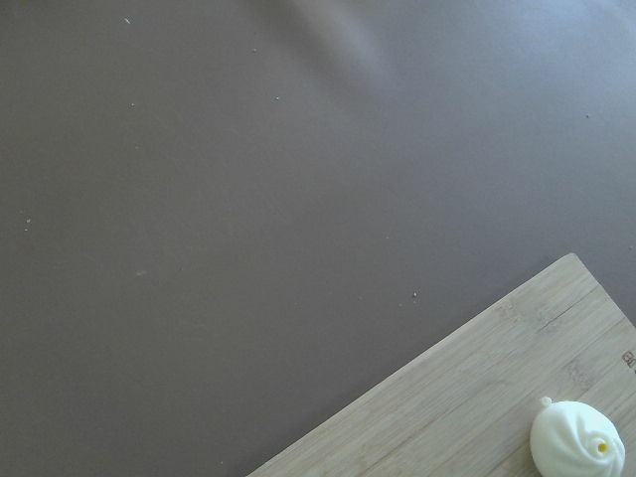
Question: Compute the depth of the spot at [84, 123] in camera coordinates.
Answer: 38.1 cm

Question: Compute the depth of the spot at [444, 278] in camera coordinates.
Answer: 37.7 cm

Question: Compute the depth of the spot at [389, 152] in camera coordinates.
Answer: 41.6 cm

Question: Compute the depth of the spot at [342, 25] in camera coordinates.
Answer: 46.7 cm

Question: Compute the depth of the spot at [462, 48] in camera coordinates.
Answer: 48.0 cm

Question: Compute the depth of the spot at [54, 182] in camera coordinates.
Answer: 35.8 cm

